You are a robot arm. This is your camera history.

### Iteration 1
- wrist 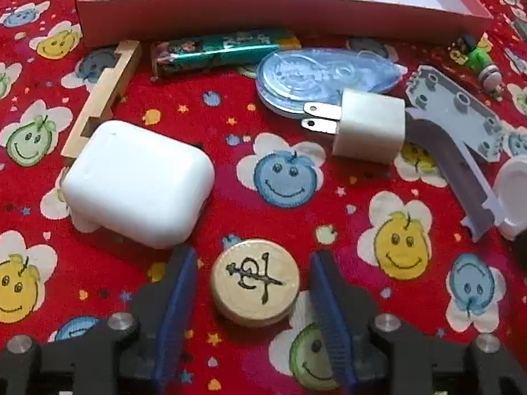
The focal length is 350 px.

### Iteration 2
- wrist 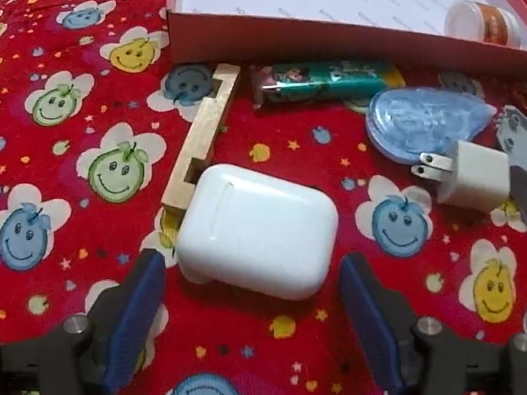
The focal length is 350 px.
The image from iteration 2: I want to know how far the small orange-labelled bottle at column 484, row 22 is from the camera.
about 159 mm
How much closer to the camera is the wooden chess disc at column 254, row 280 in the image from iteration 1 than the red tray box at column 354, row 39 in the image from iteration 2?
49 mm
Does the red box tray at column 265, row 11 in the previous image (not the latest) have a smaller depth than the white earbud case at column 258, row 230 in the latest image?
no
